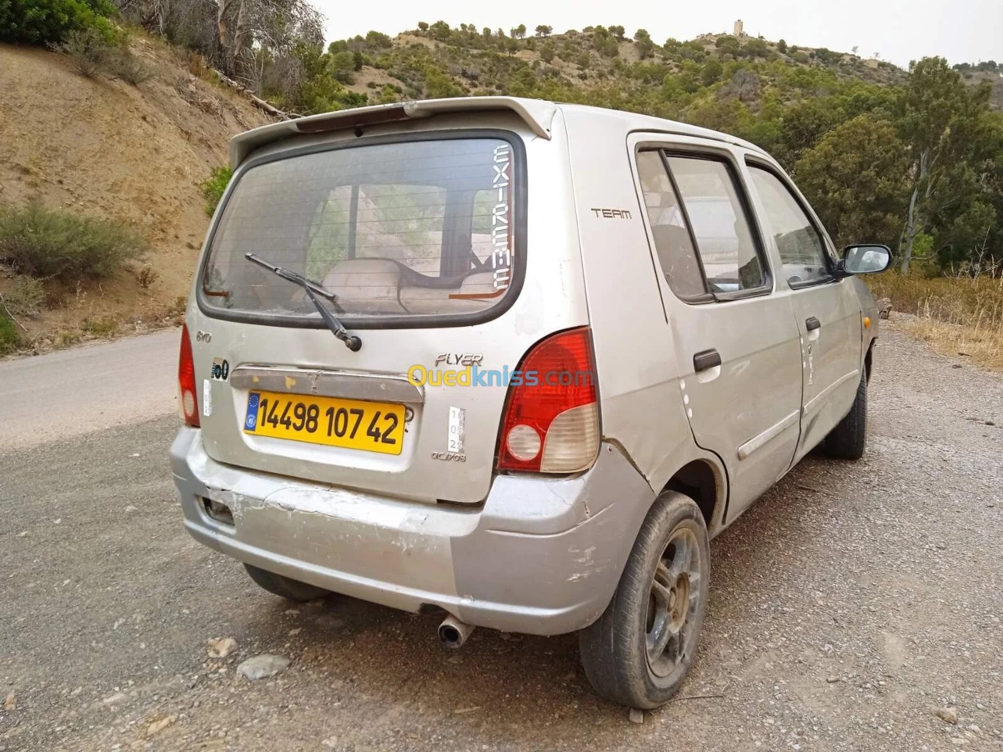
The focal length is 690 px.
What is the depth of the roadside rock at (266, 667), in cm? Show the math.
Opposite edges: (236, 673), (289, 660)
True span ≈ 18.8 cm
Span in pixels = √((289 - 236)² + (673 - 660)²) = 55 px
Distance from the camera = focal length · true span / span in pixels = 690 · 18.8 / 55 = 235.9 cm
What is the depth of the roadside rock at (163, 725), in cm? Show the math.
Opposite edges: (146, 732), (176, 717)
True span ≈ 10.1 cm
Span in pixels = √((176 - 146)² + (732 - 717)²) = 34 px
Distance from the camera = focal length · true span / span in pixels = 690 · 10.1 / 34 = 205.0 cm
